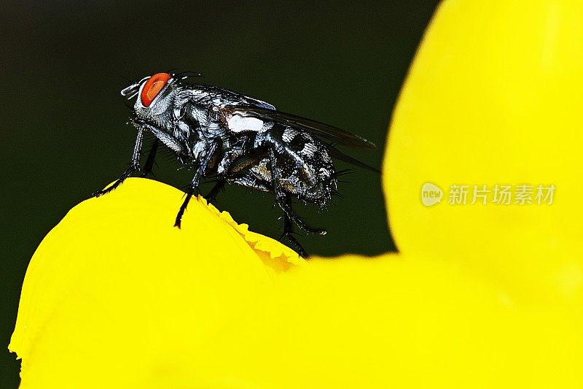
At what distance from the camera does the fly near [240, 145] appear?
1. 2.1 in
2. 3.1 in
1
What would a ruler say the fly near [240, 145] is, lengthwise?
0.5 in
